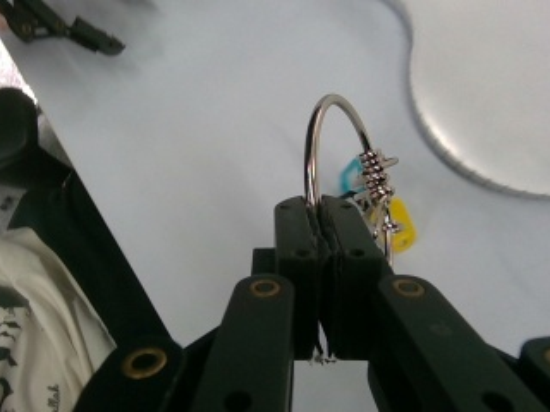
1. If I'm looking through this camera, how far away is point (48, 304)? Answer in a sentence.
The depth is 38.9 cm.
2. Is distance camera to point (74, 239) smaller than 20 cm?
No
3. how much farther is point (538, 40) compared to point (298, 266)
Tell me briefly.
Roughly 14.6 cm.
